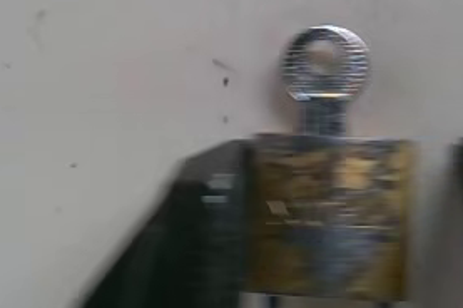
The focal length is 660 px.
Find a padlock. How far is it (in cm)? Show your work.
Location: (331, 201)
Endpoints: (251, 221), (408, 230)
Apparent span = √((408 - 251)² + (230 - 221)²) = 157 px
Physical span ≈ 2.4 cm
Depth = focal length · physical span / apparent span = 660 · 2.4 / 157 = 10.1 cm
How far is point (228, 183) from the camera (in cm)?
9.5
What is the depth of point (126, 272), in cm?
7.3
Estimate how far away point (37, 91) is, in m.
0.11
